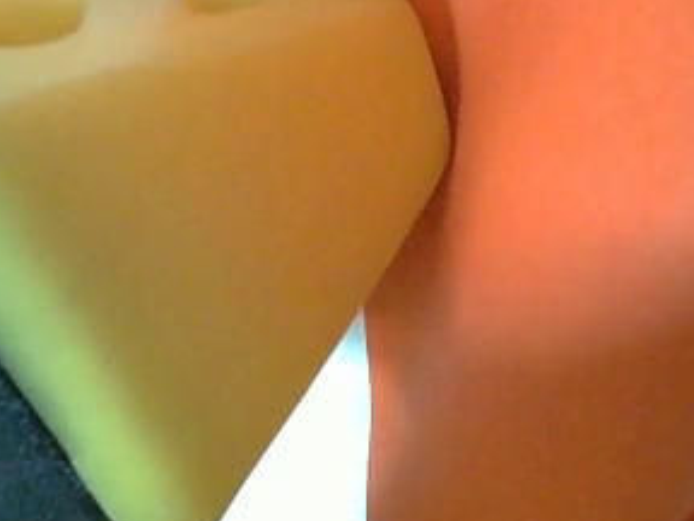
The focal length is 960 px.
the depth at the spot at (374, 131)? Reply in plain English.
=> The distance from the camera to the spot at (374, 131) comes out to 6.6cm.
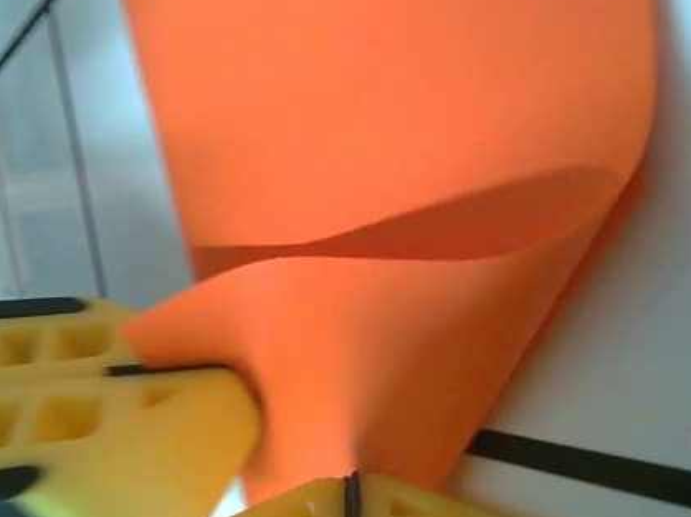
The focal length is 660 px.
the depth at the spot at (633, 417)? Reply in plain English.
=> The distance from the camera to the spot at (633, 417) comes out to 6.6cm.
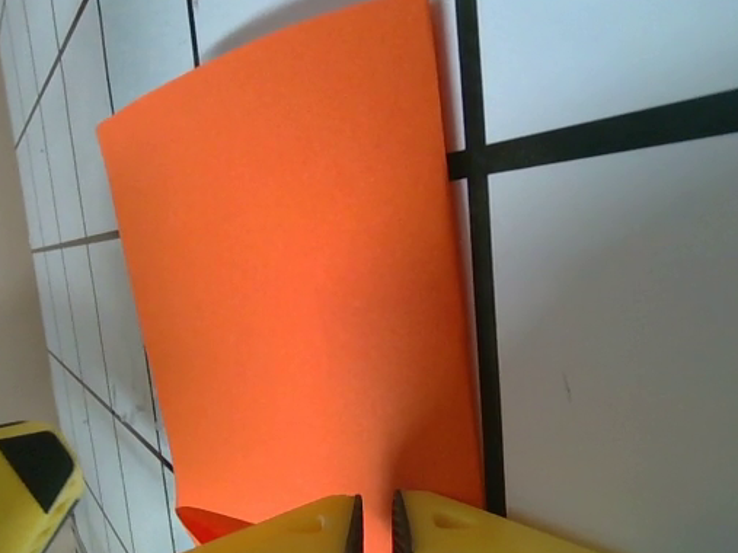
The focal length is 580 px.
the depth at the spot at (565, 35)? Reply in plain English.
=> The distance from the camera to the spot at (565, 35) comes out to 6.7cm.
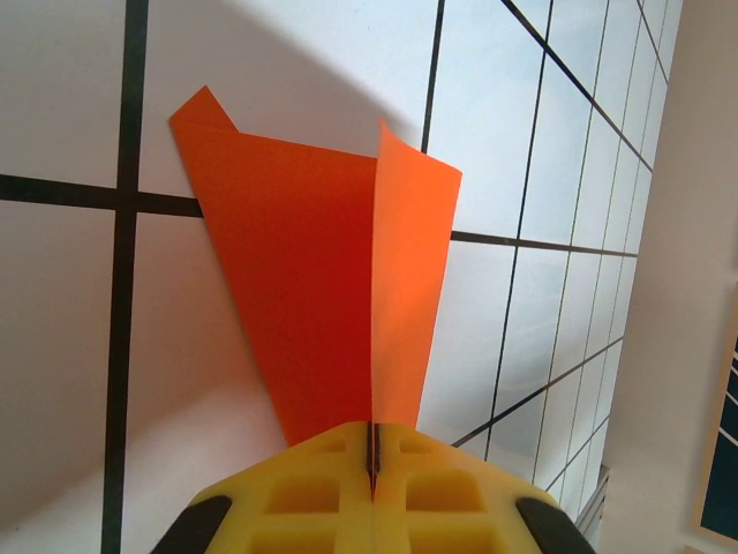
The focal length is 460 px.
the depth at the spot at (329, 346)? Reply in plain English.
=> The distance from the camera to the spot at (329, 346) comes out to 12.7cm.
